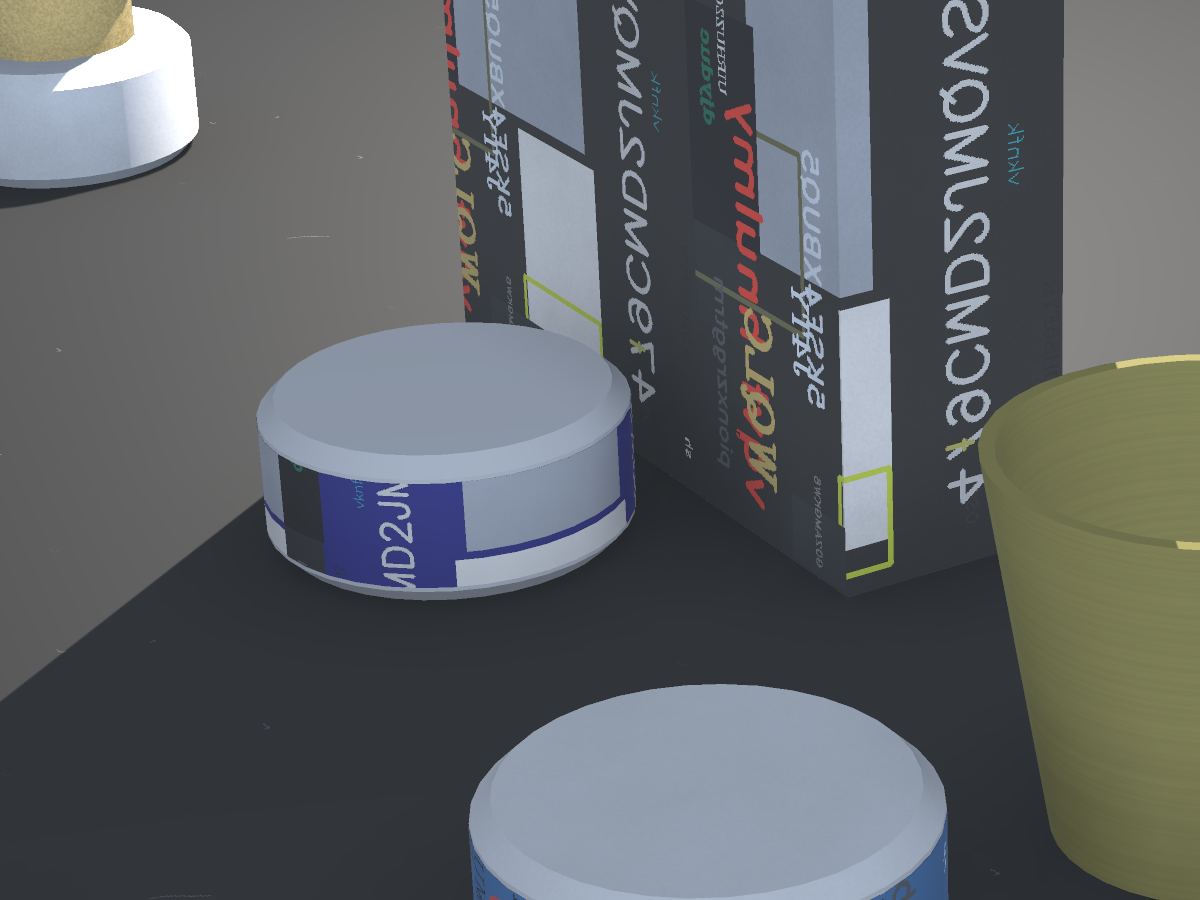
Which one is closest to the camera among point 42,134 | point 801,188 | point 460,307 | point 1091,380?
point 1091,380

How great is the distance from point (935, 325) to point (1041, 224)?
0.106 ft

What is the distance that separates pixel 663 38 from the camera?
2.586 ft

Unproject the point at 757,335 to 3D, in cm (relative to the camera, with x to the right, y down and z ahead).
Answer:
(3.5, -2.5, 78.2)

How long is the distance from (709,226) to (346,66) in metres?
0.38

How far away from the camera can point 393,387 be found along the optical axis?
2.642ft

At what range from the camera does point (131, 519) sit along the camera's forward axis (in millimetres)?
831

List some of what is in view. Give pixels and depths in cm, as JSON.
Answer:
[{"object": "can", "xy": [447, 460], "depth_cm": 76.9}]

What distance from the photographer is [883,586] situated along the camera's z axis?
0.78 m

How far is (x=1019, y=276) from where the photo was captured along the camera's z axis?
76.7cm

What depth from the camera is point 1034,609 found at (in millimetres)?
641

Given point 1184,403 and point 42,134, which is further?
point 42,134

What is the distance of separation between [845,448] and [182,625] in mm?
150

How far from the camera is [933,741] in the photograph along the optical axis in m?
0.71

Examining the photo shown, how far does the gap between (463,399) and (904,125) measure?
4.88 inches

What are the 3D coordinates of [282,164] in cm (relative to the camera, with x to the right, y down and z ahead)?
(-9.4, -8.5, 105.7)

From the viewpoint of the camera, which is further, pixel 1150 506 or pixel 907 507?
pixel 907 507

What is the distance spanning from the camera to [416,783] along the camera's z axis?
70.9cm
